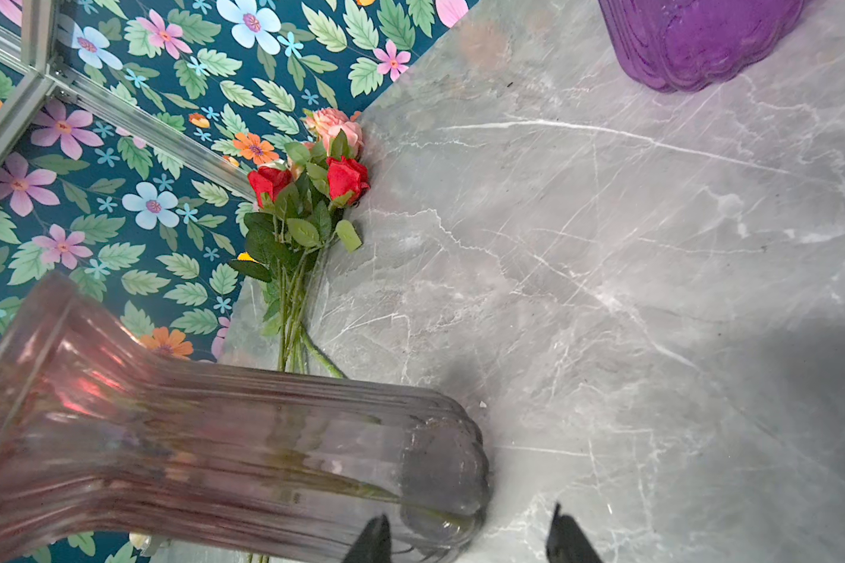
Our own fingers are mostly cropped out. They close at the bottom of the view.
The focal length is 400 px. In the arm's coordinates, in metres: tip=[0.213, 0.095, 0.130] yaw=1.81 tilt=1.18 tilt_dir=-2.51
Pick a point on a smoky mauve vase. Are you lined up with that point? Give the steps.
Smoky mauve vase: at (97, 435)
Going straight down, the gripper lands at: (656, 560)
Error right in the picture ~ -0.098 m
Error up in the picture ~ 0.028 m
Picture right, in the arm's axes = (cos(yaw), sin(yaw)) = (cos(1.81), sin(1.81)) = (-0.237, 0.972)
Picture up, in the arm's axes = (-sin(yaw), cos(yaw)) = (-0.972, -0.237)
Move = error right * picture right + error up * picture up = -0.098 * (-0.237, 0.972) + 0.028 * (-0.972, -0.237) = (-0.004, -0.102) m
Target = tip + move = (0.213, 0.095) + (-0.004, -0.102) = (0.209, -0.007) m
Length of the move = sqrt((-0.004)**2 + (-0.102)**2) = 0.102 m
Lined up (within 0.02 m)? 0.102 >= 0.02, so no
